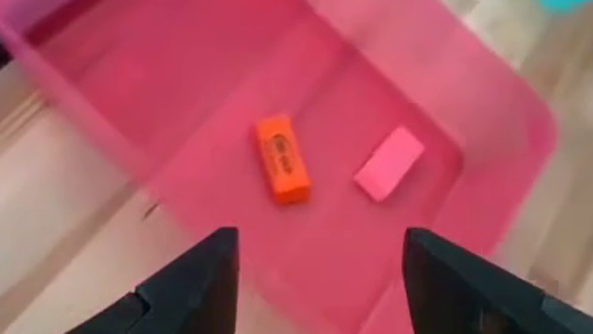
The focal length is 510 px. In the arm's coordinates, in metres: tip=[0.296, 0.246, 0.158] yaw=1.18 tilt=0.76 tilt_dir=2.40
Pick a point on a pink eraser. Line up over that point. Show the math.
Pink eraser: at (389, 163)
Going straight down, the gripper lands at: (199, 313)
Error right in the picture: about 0.111 m
Error up in the picture: about 0.092 m
Picture right, in the arm's axes = (cos(yaw), sin(yaw)) = (cos(1.18), sin(1.18)) = (0.381, 0.925)
Picture up, in the arm's axes = (-sin(yaw), cos(yaw)) = (-0.925, 0.381)
Move = error right * picture right + error up * picture up = 0.111 * (0.381, 0.925) + 0.092 * (-0.925, 0.381) = (-0.043, 0.138) m
Target = tip + move = (0.296, 0.246) + (-0.043, 0.138) = (0.253, 0.384) m
Distance to move = sqrt((-0.043)^2 + 0.138^2) = 0.145 m
Lined up before moving (within 0.02 m)? 0.145 >= 0.02, so no
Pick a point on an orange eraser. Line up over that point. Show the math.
Orange eraser: at (280, 157)
Going straight down, the gripper lands at: (199, 313)
Error right in the picture: about 0.039 m
Error up in the picture: about 0.086 m
Picture right, in the arm's axes = (cos(yaw), sin(yaw)) = (cos(1.18), sin(1.18)) = (0.381, 0.925)
Picture up, in the arm's axes = (-sin(yaw), cos(yaw)) = (-0.925, 0.381)
Move = error right * picture right + error up * picture up = 0.039 * (0.381, 0.925) + 0.086 * (-0.925, 0.381) = (-0.065, 0.069) m
Target = tip + move = (0.296, 0.246) + (-0.065, 0.069) = (0.231, 0.315) m
Distance to move = sqrt((-0.065)^2 + 0.069^2) = 0.095 m
Lined up before moving (within 0.02 m)? 0.095 >= 0.02, so no
